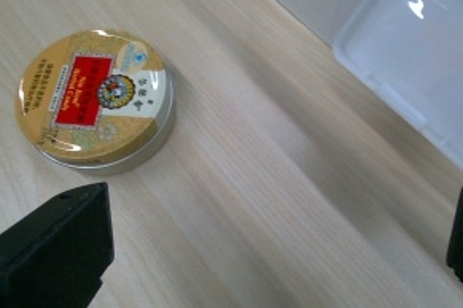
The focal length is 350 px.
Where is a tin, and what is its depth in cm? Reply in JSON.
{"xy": [96, 97], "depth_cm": 15.6}
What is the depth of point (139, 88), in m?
0.157
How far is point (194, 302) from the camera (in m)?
0.146
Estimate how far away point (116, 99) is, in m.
0.155
